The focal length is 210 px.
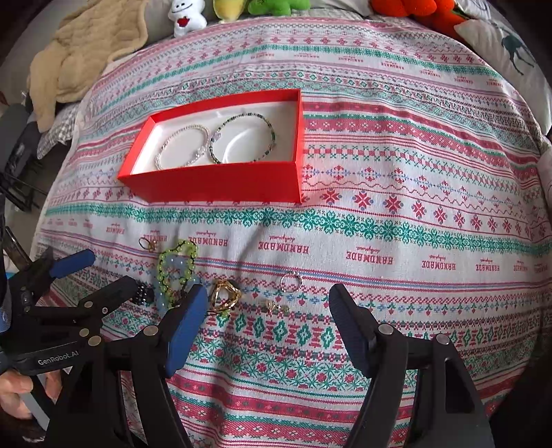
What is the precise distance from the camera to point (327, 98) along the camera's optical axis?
0.704 ft

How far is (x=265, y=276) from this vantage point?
0.171 metres

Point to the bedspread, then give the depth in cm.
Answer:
(414, 172), 16.9 cm

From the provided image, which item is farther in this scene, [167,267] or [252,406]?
[167,267]

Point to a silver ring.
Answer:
(291, 282)

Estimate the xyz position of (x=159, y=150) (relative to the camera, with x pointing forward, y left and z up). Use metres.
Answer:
(0.202, 0.124, 0.092)

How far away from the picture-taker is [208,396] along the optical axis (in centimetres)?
13.8

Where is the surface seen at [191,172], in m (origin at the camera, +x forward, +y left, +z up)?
(0.158, 0.063, 0.048)

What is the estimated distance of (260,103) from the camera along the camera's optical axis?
0.184 meters

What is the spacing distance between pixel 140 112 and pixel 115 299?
1.028ft

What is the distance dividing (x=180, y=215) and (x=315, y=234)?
13.4 centimetres

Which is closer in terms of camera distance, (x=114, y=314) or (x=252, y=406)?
(x=252, y=406)

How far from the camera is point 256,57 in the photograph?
262 mm

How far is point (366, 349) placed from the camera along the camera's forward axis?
2.59 inches

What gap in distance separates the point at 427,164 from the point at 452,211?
55 millimetres

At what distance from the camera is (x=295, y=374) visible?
129mm

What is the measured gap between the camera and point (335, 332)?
0.144 metres

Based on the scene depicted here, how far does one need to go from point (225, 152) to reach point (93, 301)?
6.56 inches

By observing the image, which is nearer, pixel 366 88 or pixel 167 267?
pixel 167 267
